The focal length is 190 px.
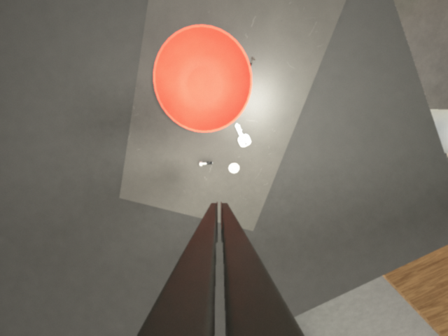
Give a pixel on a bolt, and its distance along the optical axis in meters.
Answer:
[204, 163], 0.380 meters

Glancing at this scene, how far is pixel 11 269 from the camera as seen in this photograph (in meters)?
0.47

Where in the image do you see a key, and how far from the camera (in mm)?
(242, 137), 370 mm

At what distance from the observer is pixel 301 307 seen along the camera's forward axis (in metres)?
0.52

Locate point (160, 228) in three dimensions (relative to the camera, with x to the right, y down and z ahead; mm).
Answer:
(-146, 140, 438)

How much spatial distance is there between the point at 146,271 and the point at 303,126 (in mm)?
495

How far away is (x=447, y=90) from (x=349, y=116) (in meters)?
1.53

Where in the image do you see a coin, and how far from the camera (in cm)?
[234,167], 39.1 cm

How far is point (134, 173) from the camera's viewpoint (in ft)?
1.29

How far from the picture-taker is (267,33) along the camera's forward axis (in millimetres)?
322

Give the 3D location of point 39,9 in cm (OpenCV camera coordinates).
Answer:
(-29.6, -25.5, 30.8)

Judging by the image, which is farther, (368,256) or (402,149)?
(368,256)

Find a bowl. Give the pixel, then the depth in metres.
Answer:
(202,78), 0.337 metres

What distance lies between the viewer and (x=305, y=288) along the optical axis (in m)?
0.50

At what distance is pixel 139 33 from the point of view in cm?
32.1

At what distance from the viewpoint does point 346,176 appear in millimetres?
405

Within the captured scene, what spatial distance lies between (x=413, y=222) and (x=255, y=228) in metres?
0.36

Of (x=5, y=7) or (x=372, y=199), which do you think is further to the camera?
(x=372, y=199)

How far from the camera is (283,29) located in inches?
12.60

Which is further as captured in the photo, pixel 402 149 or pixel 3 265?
pixel 3 265

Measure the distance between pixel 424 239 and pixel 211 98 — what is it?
0.59 meters
